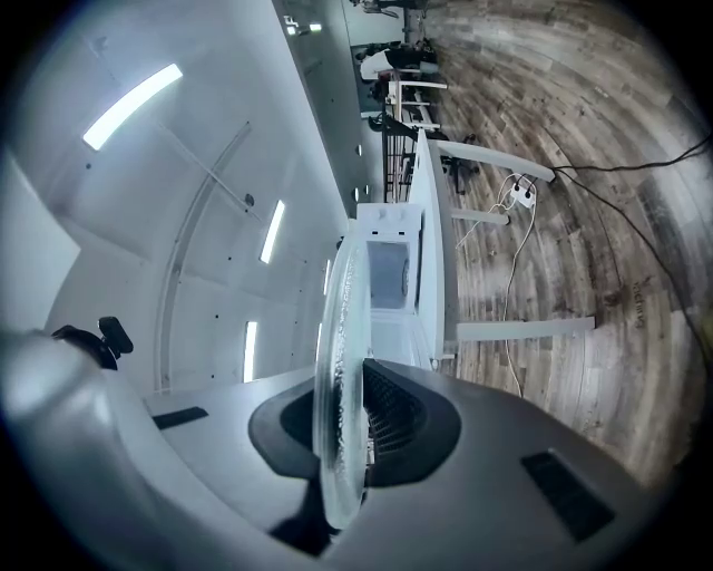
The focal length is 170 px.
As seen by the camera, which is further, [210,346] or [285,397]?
[210,346]

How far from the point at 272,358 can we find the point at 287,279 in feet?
7.15

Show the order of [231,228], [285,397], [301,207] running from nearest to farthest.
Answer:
[285,397] < [231,228] < [301,207]

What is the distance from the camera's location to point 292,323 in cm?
485.7

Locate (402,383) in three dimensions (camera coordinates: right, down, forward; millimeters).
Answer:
(23, 52, 77)

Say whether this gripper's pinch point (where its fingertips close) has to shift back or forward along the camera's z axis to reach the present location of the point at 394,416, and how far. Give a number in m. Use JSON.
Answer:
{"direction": "back", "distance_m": 0.032}

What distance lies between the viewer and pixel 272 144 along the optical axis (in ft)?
8.21

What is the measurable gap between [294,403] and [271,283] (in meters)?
4.34

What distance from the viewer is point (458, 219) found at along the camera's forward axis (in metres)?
1.78

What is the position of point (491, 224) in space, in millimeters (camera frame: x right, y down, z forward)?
(1098, -461, 1133)

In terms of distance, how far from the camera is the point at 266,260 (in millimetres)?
2578

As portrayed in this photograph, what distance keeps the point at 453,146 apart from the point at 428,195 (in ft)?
1.10

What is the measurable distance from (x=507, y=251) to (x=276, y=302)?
4553 millimetres

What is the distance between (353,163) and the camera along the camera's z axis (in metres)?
4.14

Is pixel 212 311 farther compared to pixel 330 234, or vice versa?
pixel 330 234

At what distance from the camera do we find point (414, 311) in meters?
0.69

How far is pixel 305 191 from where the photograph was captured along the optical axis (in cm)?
390.3

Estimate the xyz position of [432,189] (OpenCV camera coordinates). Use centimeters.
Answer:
(24.6, -30.3, 48.9)

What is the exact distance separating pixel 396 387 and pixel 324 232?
572.5 centimetres

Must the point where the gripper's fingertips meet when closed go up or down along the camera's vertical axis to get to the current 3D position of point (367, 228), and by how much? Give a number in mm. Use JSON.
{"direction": "up", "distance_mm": 247}

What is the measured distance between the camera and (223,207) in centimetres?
226.9

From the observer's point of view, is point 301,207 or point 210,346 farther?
point 301,207

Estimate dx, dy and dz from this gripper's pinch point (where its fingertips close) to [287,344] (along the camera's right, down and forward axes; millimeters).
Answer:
(-2080, 1821, 4475)

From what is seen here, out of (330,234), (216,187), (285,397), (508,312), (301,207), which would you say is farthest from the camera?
(330,234)

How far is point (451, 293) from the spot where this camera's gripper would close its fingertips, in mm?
420

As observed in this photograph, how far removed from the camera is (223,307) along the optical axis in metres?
2.51

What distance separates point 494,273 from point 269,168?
416.2 cm
